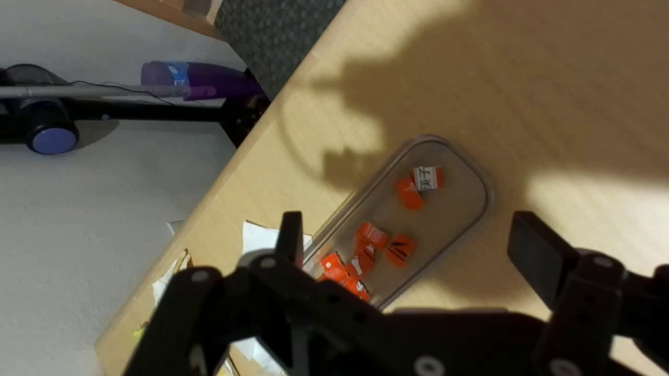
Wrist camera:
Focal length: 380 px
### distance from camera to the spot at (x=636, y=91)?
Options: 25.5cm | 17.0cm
25.5cm

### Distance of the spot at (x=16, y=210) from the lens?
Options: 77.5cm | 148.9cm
77.5cm

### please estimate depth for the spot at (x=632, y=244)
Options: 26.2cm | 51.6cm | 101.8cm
26.2cm

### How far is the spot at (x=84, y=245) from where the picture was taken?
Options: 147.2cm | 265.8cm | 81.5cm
81.5cm

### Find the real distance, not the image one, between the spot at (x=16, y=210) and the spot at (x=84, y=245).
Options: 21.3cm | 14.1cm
14.1cm

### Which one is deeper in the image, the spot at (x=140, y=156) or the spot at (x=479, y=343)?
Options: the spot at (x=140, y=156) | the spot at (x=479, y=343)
the spot at (x=140, y=156)

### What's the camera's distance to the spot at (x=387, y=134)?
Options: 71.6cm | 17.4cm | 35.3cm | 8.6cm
35.3cm

